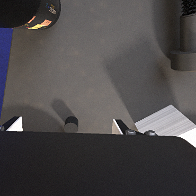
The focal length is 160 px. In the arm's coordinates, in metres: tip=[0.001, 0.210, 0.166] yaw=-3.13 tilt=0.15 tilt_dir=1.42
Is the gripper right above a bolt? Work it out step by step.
Bolt: pixel (192, 25)
Going straight down, the gripper lands at: (72, 96)
Offset right in the picture: about 0.116 m
Offset up in the picture: about 0.089 m
Picture right, in the arm's axes = (cos(yaw), sin(yaw)) = (cos(-3.13), sin(-3.13)) = (-1.000, -0.012)
Picture up, in the arm's axes = (-sin(yaw), cos(yaw)) = (0.012, -1.000)
Move = offset right * picture right + offset up * picture up = 0.116 * (-1.000, -0.012) + 0.089 * (0.012, -1.000) = (-0.115, -0.090) m
Goal = tip + move = (0.001, 0.210) + (-0.115, -0.090) = (-0.114, 0.120) m
Distance to move = sqrt((-0.115)^2 + (-0.090)^2) = 0.146 m
Lined up (within 0.02 m)? 0.146 >= 0.02, so no
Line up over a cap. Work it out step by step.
Cap: pixel (71, 124)
Going straight down, the gripper lands at: (72, 96)
Offset right in the picture: about 0.001 m
Offset up in the picture: about -0.033 m
Picture right, in the arm's axes = (cos(yaw), sin(yaw)) = (cos(-3.13), sin(-3.13)) = (-1.000, -0.012)
Picture up, in the arm's axes = (-sin(yaw), cos(yaw)) = (0.012, -1.000)
Move = offset right * picture right + offset up * picture up = 0.001 * (-1.000, -0.012) + (-0.033) * (0.012, -1.000) = (-0.001, 0.033) m
Goal = tip + move = (0.001, 0.210) + (-0.001, 0.033) = (0.000, 0.243) m
Distance to move = sqrt((-0.001)^2 + 0.033^2) = 0.033 m
Lined up to begin with (within 0.02 m)? 0.033 >= 0.02, so no
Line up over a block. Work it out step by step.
Block: pixel (174, 126)
Going straight down, the gripper lands at: (72, 96)
Offset right in the picture: about 0.118 m
Offset up in the picture: about -0.015 m
Picture right, in the arm's axes = (cos(yaw), sin(yaw)) = (cos(-3.13), sin(-3.13)) = (-1.000, -0.012)
Picture up, in the arm's axes = (-sin(yaw), cos(yaw)) = (0.012, -1.000)
Move = offset right * picture right + offset up * picture up = 0.118 * (-1.000, -0.012) + (-0.015) * (0.012, -1.000) = (-0.118, 0.014) m
Goal = tip + move = (0.001, 0.210) + (-0.118, 0.014) = (-0.117, 0.224) m
Distance to move = sqrt((-0.118)^2 + 0.014^2) = 0.119 m
Lined up to begin with (within 0.02 m)? 0.119 >= 0.02, so no
